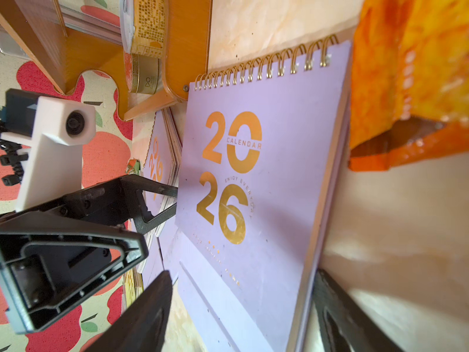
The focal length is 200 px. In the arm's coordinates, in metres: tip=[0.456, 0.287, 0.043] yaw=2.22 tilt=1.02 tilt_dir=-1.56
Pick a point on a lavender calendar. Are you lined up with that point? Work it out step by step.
Lavender calendar: at (263, 127)
Going straight down, the gripper lands at: (271, 272)
Gap right in the picture ~ -0.002 m
Gap up in the picture ~ 0.075 m
Picture right, in the arm's axes = (cos(yaw), sin(yaw)) = (cos(2.22), sin(2.22)) = (-0.605, 0.797)
Picture up, in the arm's axes = (-sin(yaw), cos(yaw)) = (-0.797, -0.605)
Move = gap right * picture right + gap up * picture up = -0.002 * (-0.605, 0.797) + 0.075 * (-0.797, -0.605) = (-0.059, -0.047) m
Goal = tip + move = (0.456, 0.287) + (-0.059, -0.047) = (0.397, 0.240) m
Length of the move = sqrt((-0.059)**2 + (-0.047)**2) = 0.075 m
Lined up (within 0.02 m)? 0.075 >= 0.02, so no
